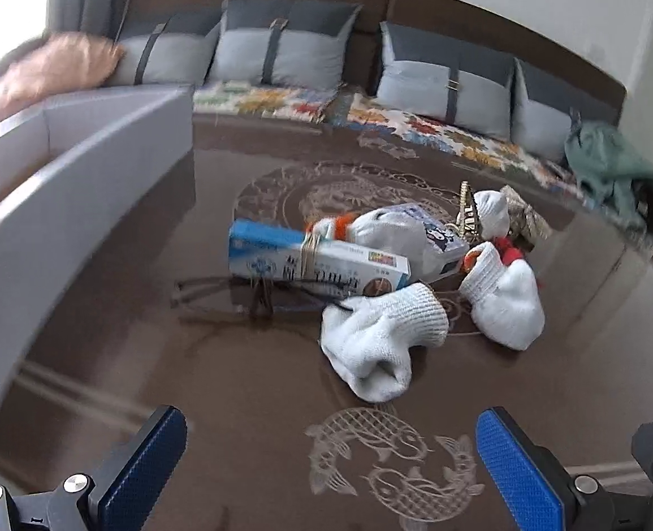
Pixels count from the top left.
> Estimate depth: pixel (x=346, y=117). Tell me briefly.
Its depth is about 39.3 inches.
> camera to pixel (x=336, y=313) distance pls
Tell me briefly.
It's 9.4 inches away.
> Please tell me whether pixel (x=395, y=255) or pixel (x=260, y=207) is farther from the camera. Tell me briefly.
It's pixel (x=260, y=207).
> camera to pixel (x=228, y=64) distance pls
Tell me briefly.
About 49.0 inches.
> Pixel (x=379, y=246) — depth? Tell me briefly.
Depth: 11.0 inches.
